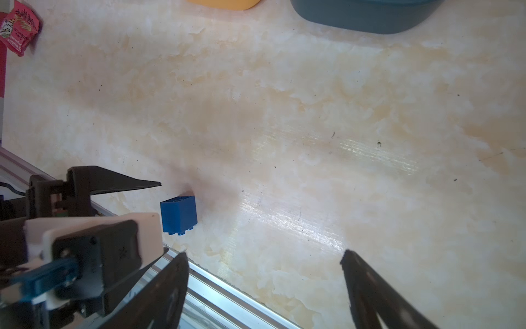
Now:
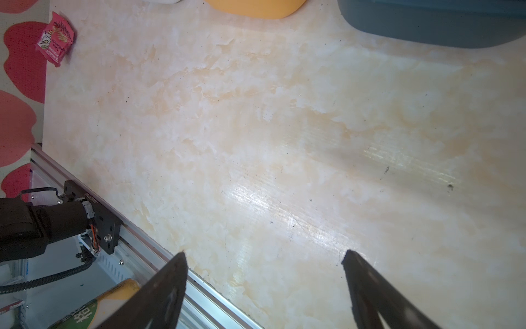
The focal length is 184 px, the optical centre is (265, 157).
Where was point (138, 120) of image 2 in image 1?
[112, 107]
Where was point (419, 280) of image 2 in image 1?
[361, 223]
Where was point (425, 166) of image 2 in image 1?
[360, 128]
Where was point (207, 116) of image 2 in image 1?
[182, 100]
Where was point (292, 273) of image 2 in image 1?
[262, 234]
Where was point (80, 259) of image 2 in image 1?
hidden
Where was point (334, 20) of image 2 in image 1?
[288, 12]
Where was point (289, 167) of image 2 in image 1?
[256, 140]
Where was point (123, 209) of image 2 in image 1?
[98, 198]
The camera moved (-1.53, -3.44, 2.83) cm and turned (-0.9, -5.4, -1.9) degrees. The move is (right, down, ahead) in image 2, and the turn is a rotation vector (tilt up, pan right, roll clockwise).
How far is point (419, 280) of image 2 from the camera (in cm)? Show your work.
Match in image 1: (361, 223)
Lens distortion: small, but non-square pixels can throw off triangulation
Depth: about 16.1 cm
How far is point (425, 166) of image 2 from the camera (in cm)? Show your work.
Match in image 1: (360, 128)
Lens distortion: small
Without the rotation = (360, 128) rotated by (0.9, 5.4, 1.9) degrees = (384, 127)
Shift in x = 384 - 425 = -41 px
Pixels from centre = 384 - 265 = 119 px
Depth = (focal length * move right - pixels from centre * move ahead) / shift = (184 * (-1.53) - 119 * 2.83) / (-41) = (-281.52 - 336.77) / (-41) = -618.29 / (-41) = 15.1 cm
